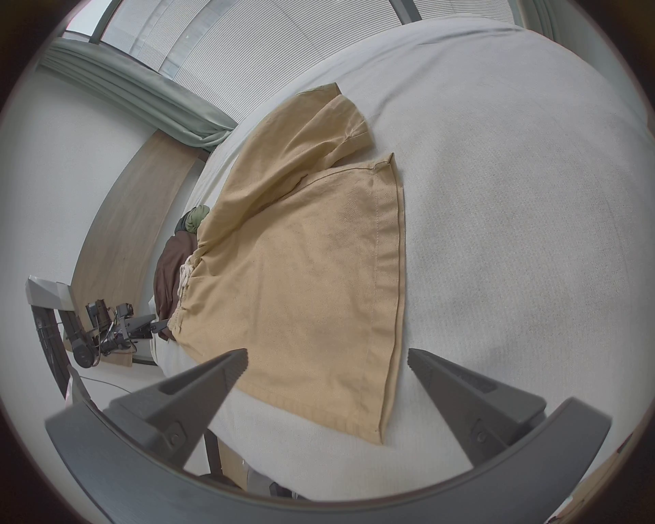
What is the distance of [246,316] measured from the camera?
21.4 centimetres

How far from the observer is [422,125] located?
0.152 metres

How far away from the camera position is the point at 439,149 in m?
0.134

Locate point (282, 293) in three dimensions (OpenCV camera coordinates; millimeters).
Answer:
(-50, 35, 193)

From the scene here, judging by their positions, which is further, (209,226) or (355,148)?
(209,226)

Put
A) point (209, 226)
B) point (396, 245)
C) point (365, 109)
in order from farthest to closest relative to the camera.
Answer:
1. point (209, 226)
2. point (365, 109)
3. point (396, 245)

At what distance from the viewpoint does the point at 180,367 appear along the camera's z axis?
0.312 meters

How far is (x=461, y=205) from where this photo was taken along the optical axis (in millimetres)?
114

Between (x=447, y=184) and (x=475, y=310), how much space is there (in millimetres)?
102

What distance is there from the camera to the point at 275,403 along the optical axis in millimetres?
149

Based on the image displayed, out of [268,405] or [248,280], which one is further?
[248,280]

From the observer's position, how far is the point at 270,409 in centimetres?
14.9

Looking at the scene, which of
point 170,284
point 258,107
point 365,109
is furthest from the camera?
point 258,107

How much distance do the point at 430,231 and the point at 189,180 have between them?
1445 millimetres

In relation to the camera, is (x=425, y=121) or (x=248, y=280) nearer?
(x=425, y=121)

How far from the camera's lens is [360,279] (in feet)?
0.480

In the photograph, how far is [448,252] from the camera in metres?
0.112

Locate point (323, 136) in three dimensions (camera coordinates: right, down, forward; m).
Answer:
(-0.005, -0.158, 0.195)

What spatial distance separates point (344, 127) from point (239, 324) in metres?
0.286

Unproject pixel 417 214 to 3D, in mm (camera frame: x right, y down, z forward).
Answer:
(74, -40, 133)

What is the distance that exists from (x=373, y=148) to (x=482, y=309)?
0.630 ft

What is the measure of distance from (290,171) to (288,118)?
108 mm

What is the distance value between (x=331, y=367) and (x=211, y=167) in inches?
44.81
